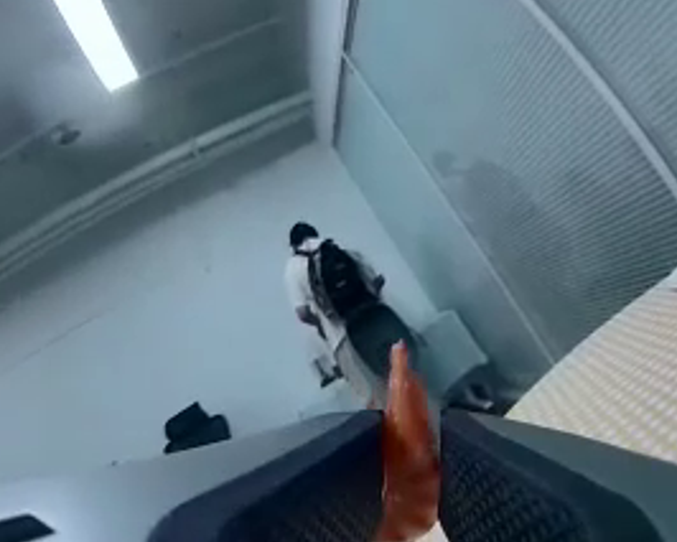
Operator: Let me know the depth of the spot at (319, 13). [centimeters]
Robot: 201
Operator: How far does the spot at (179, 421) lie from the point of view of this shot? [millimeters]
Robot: 2557
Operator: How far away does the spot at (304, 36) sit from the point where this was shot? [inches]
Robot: 94
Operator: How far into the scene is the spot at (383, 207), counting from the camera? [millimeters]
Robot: 2736
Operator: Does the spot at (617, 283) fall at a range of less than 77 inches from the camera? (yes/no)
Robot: yes
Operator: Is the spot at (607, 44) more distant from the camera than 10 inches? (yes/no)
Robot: yes
